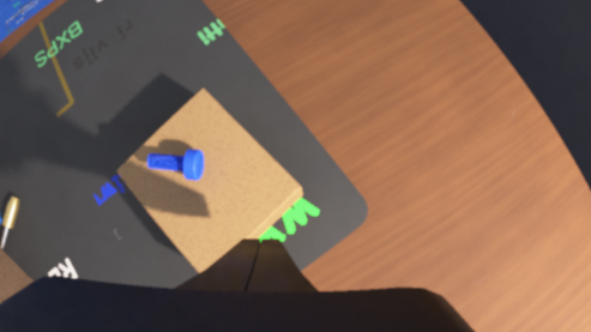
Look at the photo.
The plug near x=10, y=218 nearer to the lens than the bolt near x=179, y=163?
No
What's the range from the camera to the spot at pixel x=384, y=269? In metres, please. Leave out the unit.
0.204
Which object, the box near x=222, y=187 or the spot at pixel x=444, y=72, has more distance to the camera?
spot at pixel x=444, y=72
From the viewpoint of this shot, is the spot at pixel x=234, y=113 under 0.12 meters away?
No
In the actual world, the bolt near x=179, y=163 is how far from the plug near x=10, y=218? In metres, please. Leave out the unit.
0.155
